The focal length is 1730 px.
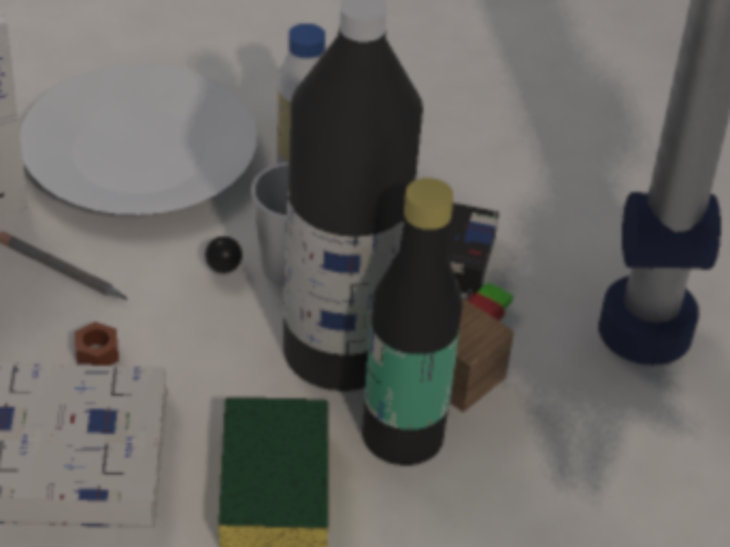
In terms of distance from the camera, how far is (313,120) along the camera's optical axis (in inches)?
44.34

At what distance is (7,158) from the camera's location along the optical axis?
1.364 metres

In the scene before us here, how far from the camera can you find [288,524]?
1146 millimetres

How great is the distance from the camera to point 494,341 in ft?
4.124

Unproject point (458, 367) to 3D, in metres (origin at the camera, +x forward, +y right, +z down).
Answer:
(1.248, 0.067, 0.068)

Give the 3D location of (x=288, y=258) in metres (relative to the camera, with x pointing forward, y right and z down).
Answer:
(1.230, -0.055, -0.011)

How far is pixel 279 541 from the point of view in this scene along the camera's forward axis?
3.803 ft

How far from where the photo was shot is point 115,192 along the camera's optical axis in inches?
55.94

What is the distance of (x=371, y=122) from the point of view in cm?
111.8

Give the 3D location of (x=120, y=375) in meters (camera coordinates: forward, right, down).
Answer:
(1.240, -0.177, 0.074)

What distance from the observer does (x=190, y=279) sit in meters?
1.358

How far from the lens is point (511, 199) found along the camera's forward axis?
1450mm
